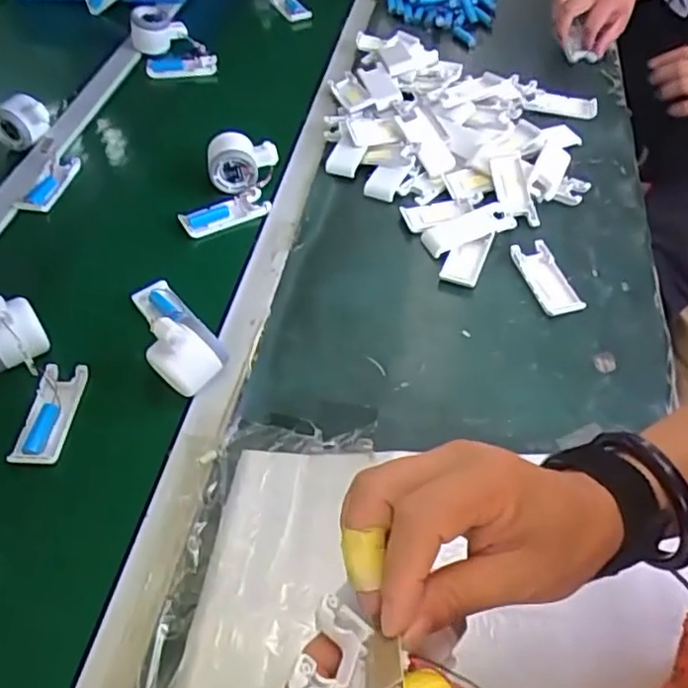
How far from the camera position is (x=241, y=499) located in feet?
1.734

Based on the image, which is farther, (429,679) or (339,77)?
(339,77)

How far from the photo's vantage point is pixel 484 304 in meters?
0.681

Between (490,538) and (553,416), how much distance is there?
35.8cm

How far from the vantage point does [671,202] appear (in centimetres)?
92.4

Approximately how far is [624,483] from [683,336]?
0.987 m

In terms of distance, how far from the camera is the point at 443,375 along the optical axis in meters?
0.625

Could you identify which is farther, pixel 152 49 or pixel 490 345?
pixel 152 49

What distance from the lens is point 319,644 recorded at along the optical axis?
250 mm

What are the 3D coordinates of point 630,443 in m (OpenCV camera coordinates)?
(0.142, 0.049, 0.319)

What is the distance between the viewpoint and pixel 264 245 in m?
0.731

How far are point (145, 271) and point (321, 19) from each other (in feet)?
1.834

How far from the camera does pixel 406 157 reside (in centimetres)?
79.8

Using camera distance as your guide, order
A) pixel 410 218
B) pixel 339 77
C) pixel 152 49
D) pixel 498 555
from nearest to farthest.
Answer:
pixel 498 555 → pixel 410 218 → pixel 339 77 → pixel 152 49

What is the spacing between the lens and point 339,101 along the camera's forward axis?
2.934ft

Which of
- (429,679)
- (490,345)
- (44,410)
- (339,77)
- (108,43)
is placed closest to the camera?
(429,679)

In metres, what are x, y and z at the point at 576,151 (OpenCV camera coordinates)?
(0.302, -0.250, 0.834)

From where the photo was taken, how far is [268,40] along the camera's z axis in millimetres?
1177

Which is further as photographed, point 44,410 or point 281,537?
point 44,410

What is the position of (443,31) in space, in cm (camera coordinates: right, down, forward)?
(16.2, -51.0, 104.8)

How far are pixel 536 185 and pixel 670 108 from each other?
0.268 meters

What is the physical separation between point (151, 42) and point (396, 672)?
3.316 ft

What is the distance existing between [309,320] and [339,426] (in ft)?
0.429
